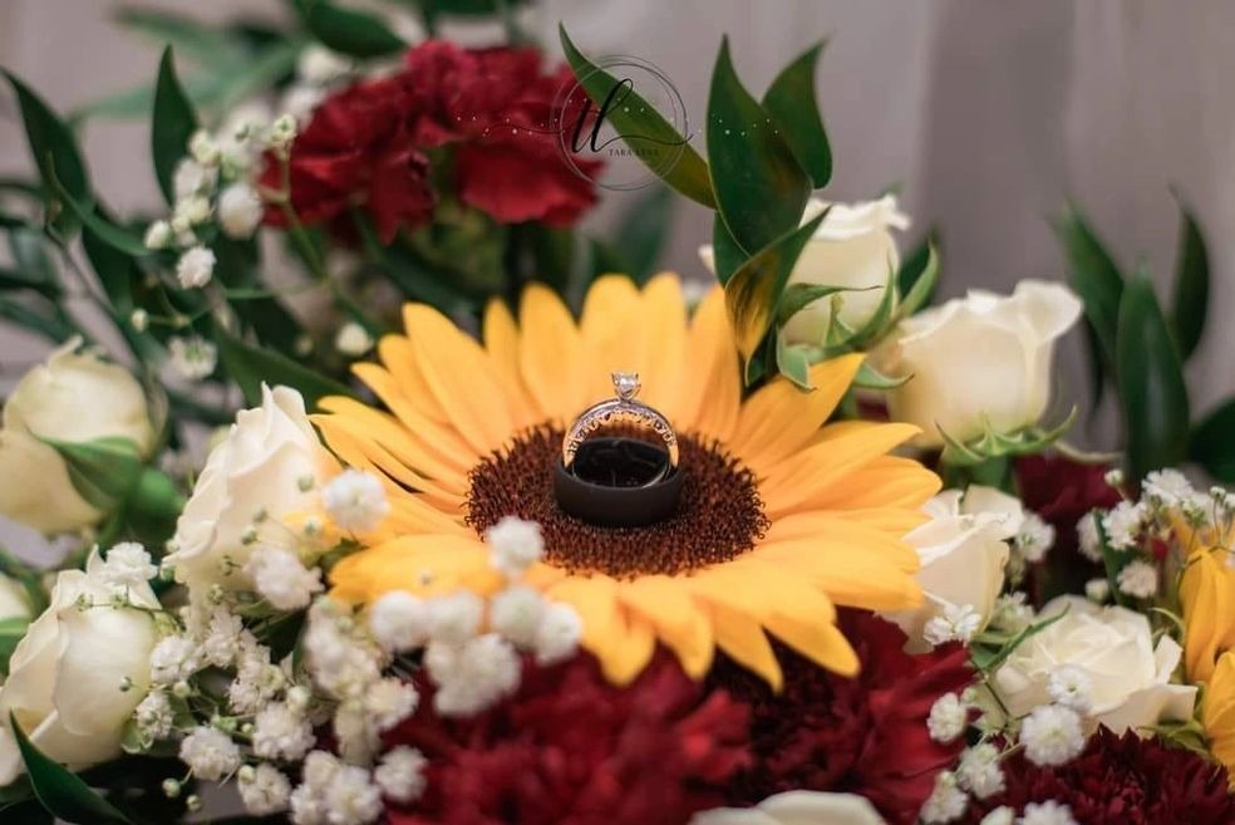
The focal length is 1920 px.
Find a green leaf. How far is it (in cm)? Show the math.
Location: (749, 165)
Endpoints: (722, 42), (772, 242)
Apparent span = sqrt((772 - 722)**2 + (242 - 42)**2) = 206 px
Actual span ~ 3.6 cm
Depth = focal length * actual span / apparent span = 1920 * 3.6 / 206 = 33.6 cm
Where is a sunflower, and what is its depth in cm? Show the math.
Location: (662, 576)
Endpoints: (325, 406), (913, 551)
Apparent span = sqrt((913 - 325)**2 + (551 - 406)**2) = 606 px
Actual span ~ 10.7 cm
Depth = focal length * actual span / apparent span = 1920 * 10.7 / 606 = 33.9 cm
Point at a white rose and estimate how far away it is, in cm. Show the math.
Location: (249, 490)
Endpoints: (186, 583), (304, 402)
Apparent span = sqrt((304 - 186)**2 + (583 - 402)**2) = 216 px
Actual span ~ 3.6 cm
Depth = focal length * actual span / apparent span = 1920 * 3.6 / 216 = 32.0 cm
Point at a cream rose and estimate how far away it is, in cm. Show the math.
Location: (842, 265)
Endpoints: (785, 335), (895, 197)
Apparent span = sqrt((895 - 785)**2 + (335 - 197)**2) = 176 px
Actual span ~ 3.4 cm
Depth = focal length * actual span / apparent span = 1920 * 3.4 / 176 = 37.1 cm
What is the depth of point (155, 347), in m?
0.410
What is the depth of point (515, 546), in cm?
29.3
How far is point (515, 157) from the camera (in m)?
0.404
